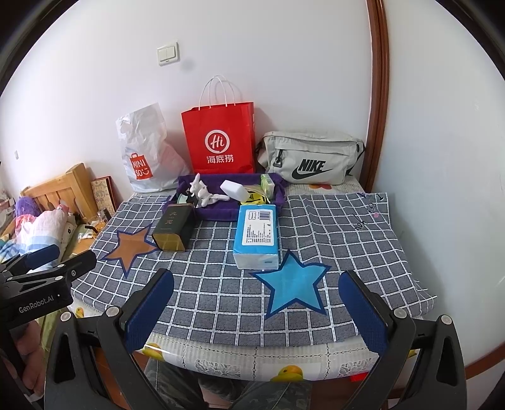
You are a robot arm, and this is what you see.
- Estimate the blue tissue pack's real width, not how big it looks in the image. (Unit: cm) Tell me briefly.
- About 9 centimeters.
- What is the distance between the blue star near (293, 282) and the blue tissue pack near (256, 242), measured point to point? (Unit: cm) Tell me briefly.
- roughly 11 centimeters
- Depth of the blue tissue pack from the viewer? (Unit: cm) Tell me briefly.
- 39 centimeters, roughly.
